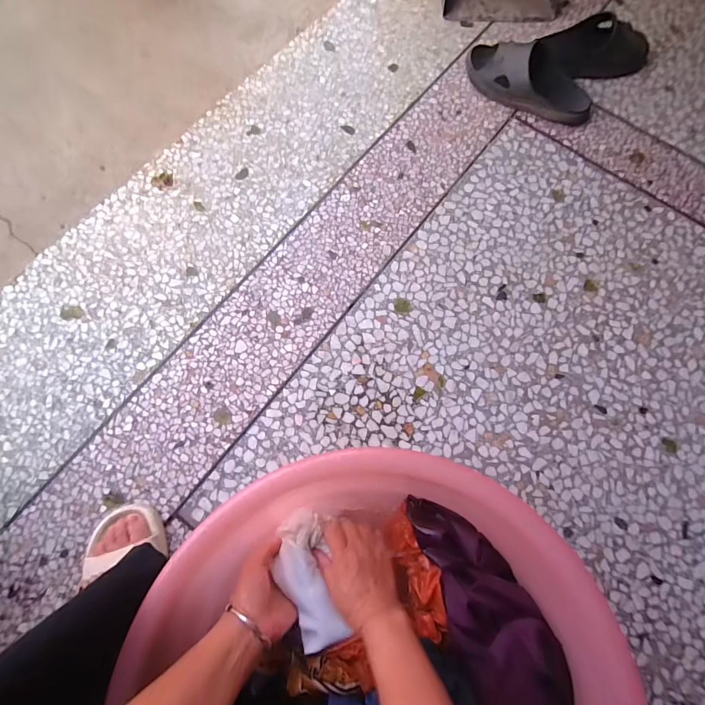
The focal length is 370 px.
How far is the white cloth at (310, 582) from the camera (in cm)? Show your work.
Opposite edges: (288, 517), (325, 649)
True size ≈ 17.5 cm
Size in the image = √((325 - 288)² + (649 - 517)²) = 137 px
Depth = focal length × true size / size in the image = 370 × 17.5 / 137 = 47.3 cm
